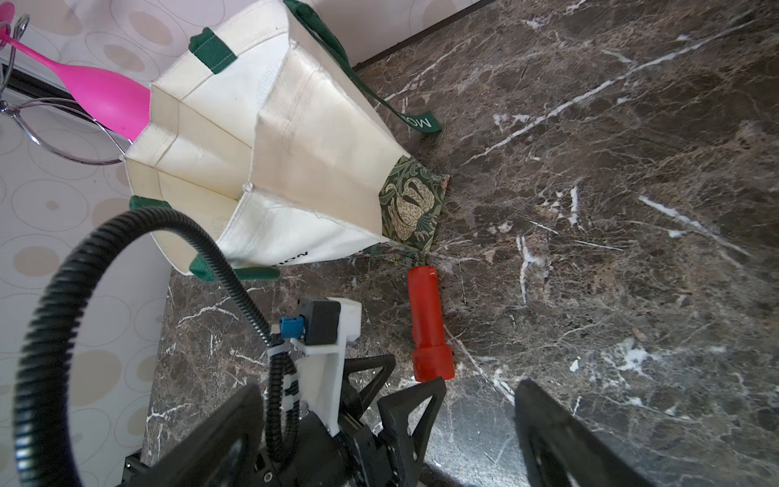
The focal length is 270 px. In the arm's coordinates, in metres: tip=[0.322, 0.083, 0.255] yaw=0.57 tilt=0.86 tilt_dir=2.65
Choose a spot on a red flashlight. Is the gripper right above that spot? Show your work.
Red flashlight: at (434, 364)
Where the gripper would land: (498, 345)
Gap right in the image ≈ -0.060 m
Gap up in the image ≈ -0.017 m
Image right, in the arm's axes = (cos(yaw), sin(yaw)) = (cos(0.57), sin(0.57)) = (0.842, 0.540)
Image up, in the arm's axes = (-sin(yaw), cos(yaw)) = (-0.540, 0.842)
Move = gap right * image right + gap up * image up = -0.060 * (0.842, 0.540) + (-0.017) * (-0.540, 0.842) = (-0.041, -0.047) m
Goal = tip + move = (0.322, 0.083) + (-0.041, -0.047) = (0.281, 0.036) m
Distance to move = sqrt((-0.041)^2 + (-0.047)^2) = 0.062 m
Lined up (within 0.02 m)? 0.062 >= 0.02, so no
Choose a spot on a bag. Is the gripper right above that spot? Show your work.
Bag: at (266, 149)
Where the gripper would land: (498, 345)
Gap right in the image ≈ -0.118 m
Gap up in the image ≈ 0.139 m
Image right, in the arm's axes = (cos(yaw), sin(yaw)) = (cos(0.57), sin(0.57)) = (0.842, 0.540)
Image up, in the arm's axes = (-sin(yaw), cos(yaw)) = (-0.540, 0.842)
Move = gap right * image right + gap up * image up = -0.118 * (0.842, 0.540) + 0.139 * (-0.540, 0.842) = (-0.174, 0.053) m
Goal = tip + move = (0.322, 0.083) + (-0.174, 0.053) = (0.148, 0.136) m
Distance to move = sqrt((-0.174)^2 + 0.053^2) = 0.182 m
Lined up (within 0.02 m)? 0.182 >= 0.02, so no
